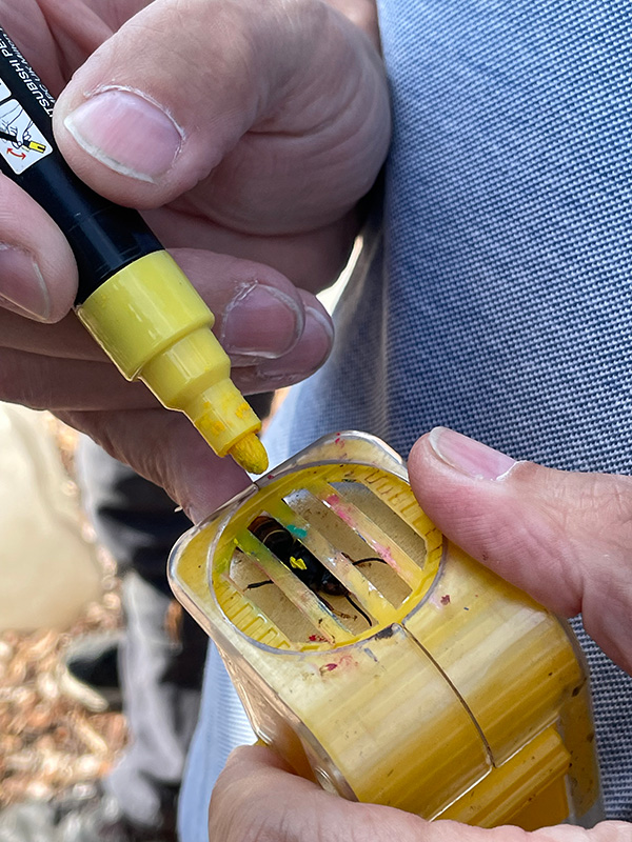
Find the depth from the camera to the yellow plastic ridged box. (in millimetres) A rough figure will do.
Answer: 138
